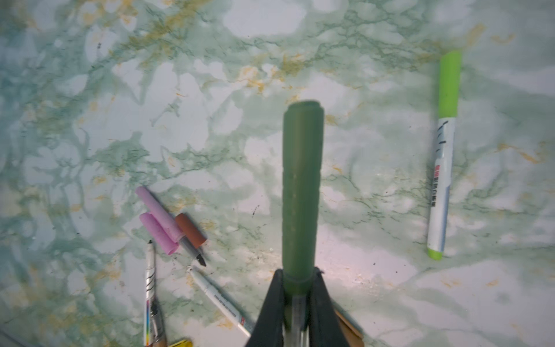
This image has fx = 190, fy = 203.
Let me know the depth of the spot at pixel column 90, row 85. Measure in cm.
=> approx. 25.6 cm
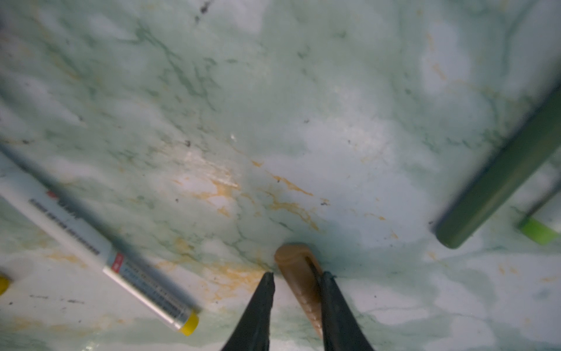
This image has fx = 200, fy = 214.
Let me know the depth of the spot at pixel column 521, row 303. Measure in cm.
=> approx. 11.4 cm
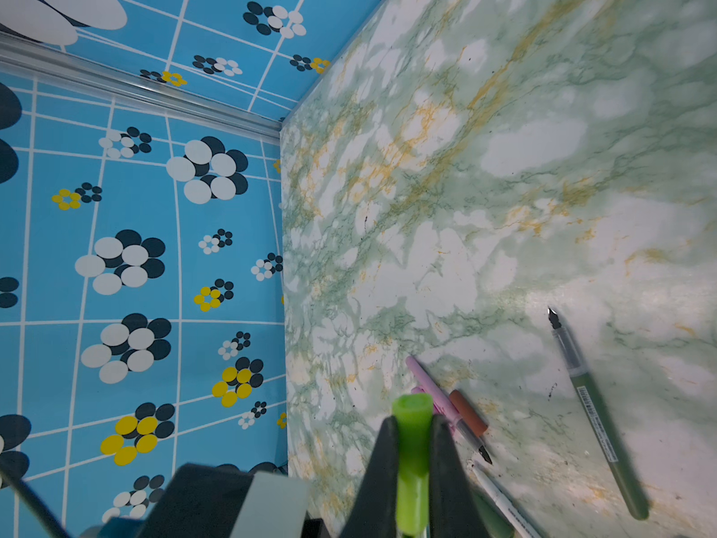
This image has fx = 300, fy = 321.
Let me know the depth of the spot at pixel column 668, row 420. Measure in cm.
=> approx. 14.7 cm
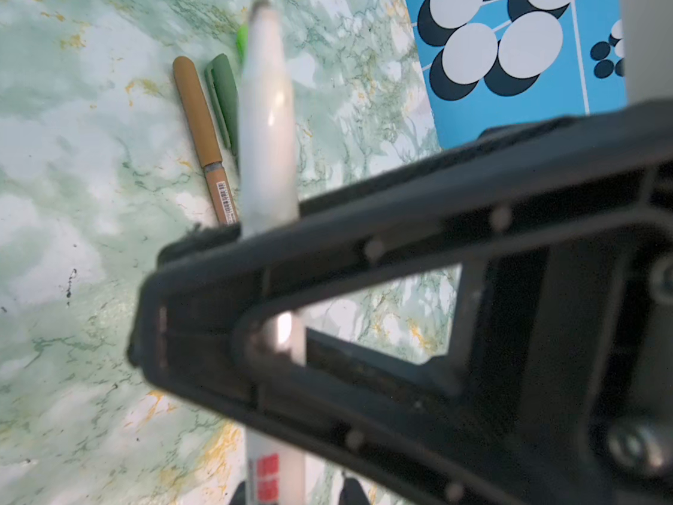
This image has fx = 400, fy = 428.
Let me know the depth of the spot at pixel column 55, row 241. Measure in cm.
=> approx. 16.0 cm
